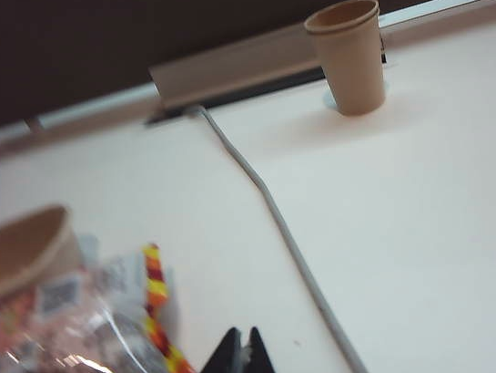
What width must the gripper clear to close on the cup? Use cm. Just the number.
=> 6.1
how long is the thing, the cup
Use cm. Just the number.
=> 11.5
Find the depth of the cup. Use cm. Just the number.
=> 40.1
